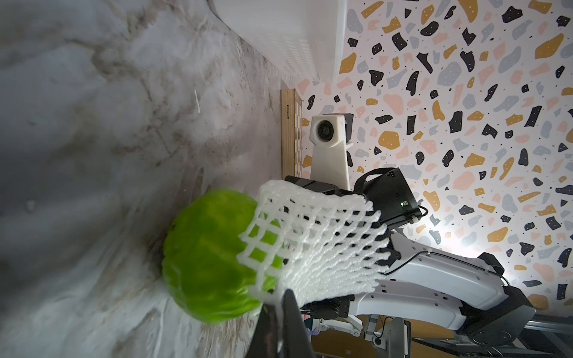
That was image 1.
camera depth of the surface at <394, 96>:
59.4 cm.
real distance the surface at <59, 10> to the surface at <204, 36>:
9.9 cm.
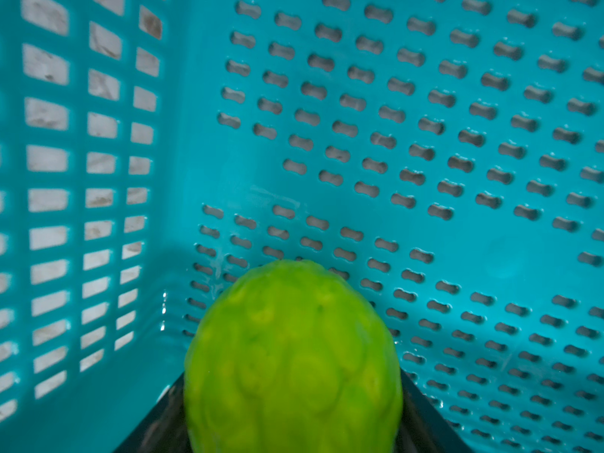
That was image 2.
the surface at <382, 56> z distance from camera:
9.1 cm.
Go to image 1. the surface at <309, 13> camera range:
13.1 cm.
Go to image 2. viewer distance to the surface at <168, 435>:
7.4 cm.
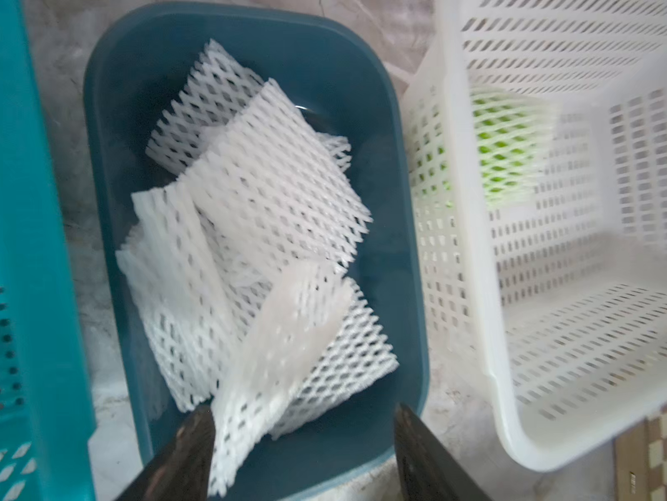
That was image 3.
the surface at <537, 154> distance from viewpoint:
19.7 cm.
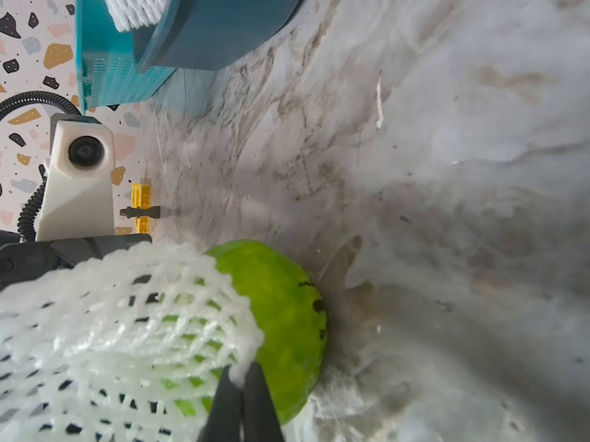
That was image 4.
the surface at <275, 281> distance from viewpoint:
12.8 cm.
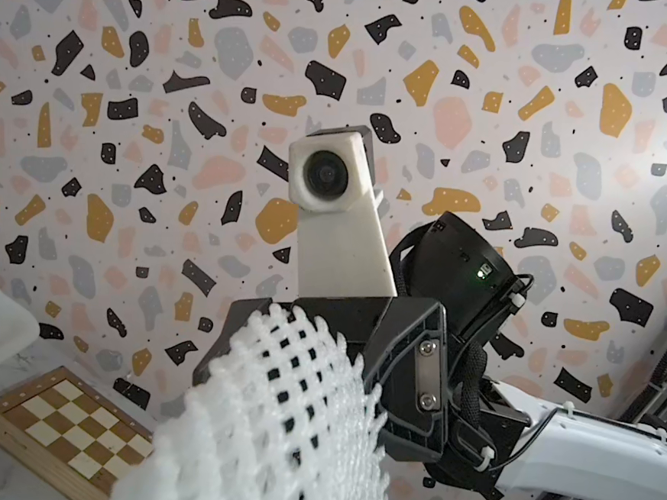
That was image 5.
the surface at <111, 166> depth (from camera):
70.2 cm.
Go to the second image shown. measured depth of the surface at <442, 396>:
7.4 cm.
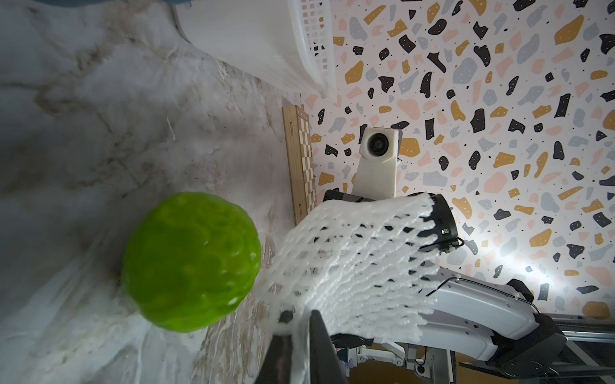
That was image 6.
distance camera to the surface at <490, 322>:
32.9 cm.
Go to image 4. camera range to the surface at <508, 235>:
9.2 cm.
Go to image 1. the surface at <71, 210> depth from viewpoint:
7.7 cm.
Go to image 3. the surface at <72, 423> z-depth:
8.1 cm.
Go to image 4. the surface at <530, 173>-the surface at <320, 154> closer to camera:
The surface at <530, 173>.
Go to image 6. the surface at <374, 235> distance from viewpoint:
10.3 cm.
